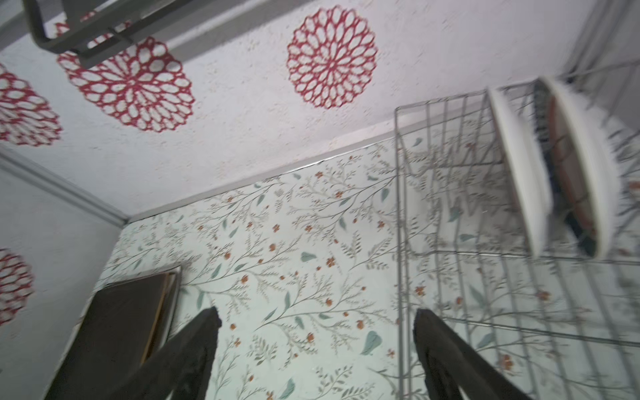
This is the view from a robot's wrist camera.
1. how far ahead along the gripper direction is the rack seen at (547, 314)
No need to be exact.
Approx. 11 cm.
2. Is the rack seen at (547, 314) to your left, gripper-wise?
No.
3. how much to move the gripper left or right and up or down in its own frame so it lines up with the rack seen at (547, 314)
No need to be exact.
Right: 27 cm; down: 15 cm.
